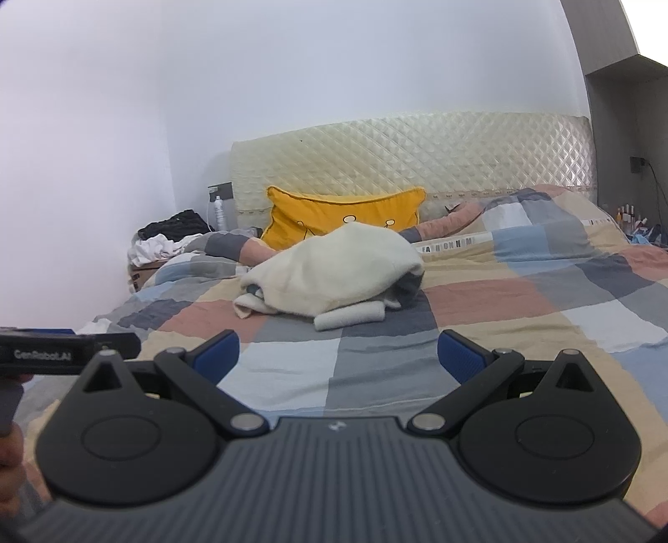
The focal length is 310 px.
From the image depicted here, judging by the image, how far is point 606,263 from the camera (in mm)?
584

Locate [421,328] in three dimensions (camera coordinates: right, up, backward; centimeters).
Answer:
(14.1, -12.0, -50.9)

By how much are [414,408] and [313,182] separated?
1185mm

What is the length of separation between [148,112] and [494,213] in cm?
178.0

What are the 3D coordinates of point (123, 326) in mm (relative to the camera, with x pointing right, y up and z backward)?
(-523, -165, -607)

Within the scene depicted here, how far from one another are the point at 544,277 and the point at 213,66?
182.7 centimetres

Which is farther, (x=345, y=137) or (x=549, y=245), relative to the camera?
(x=345, y=137)

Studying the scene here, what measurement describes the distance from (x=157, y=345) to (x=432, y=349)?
513 millimetres

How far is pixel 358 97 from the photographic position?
1.350m

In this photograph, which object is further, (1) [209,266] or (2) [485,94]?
(2) [485,94]

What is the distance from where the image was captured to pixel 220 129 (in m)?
1.502

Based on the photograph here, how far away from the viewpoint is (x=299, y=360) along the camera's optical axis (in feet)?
1.524

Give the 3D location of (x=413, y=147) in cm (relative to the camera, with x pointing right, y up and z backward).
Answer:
(32.1, 48.1, -126.5)

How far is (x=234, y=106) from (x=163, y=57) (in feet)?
2.257

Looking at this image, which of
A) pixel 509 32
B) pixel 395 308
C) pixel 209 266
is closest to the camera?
pixel 395 308

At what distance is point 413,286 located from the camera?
0.599 m

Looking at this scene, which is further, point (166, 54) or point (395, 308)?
point (166, 54)

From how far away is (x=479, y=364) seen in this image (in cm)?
9.1

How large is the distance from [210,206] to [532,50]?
1.942m

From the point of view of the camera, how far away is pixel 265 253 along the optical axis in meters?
0.952

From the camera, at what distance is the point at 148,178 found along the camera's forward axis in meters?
1.431

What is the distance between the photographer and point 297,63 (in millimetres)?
1350

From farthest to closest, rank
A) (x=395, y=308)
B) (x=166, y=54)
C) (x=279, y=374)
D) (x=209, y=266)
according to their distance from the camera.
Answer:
(x=166, y=54) → (x=209, y=266) → (x=395, y=308) → (x=279, y=374)
